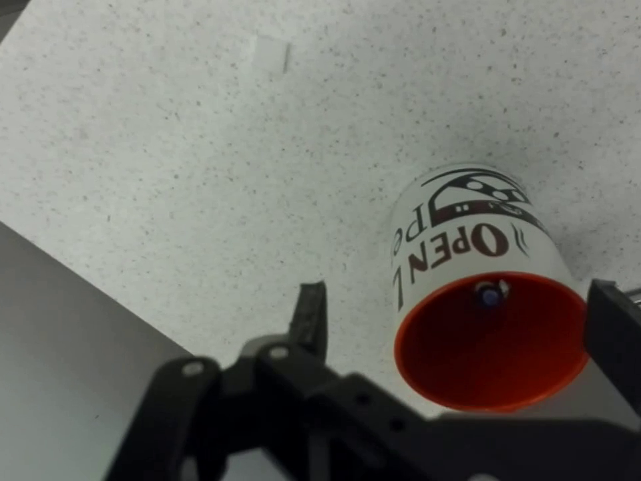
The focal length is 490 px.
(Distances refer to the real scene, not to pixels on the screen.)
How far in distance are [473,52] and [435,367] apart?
0.502ft

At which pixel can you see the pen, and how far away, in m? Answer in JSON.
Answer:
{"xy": [491, 295], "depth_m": 0.257}

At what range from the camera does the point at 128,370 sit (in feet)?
1.28

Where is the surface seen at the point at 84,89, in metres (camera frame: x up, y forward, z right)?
(0.078, 0.263, -0.121)

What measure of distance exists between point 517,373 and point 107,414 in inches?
13.36

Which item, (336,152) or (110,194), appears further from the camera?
(110,194)

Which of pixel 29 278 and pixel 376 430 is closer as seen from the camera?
pixel 376 430

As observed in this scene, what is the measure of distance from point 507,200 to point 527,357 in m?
0.08

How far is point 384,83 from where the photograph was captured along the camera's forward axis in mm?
243

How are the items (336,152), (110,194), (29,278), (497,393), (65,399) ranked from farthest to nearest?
(65,399) → (29,278) → (110,194) → (336,152) → (497,393)

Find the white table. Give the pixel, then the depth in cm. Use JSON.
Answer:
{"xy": [149, 133], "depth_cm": 27.3}

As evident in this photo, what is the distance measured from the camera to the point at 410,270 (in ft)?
0.71

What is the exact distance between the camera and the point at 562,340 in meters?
0.22

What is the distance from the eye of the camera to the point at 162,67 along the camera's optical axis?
0.827 feet

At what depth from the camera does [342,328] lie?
13.37 inches

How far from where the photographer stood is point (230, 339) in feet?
1.17

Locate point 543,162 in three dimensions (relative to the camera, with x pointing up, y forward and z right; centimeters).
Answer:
(4.2, 25.7, 12.1)

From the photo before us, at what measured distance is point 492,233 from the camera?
0.20 m

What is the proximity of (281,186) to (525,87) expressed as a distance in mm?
139

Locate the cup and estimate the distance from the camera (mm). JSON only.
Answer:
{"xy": [463, 248], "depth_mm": 200}
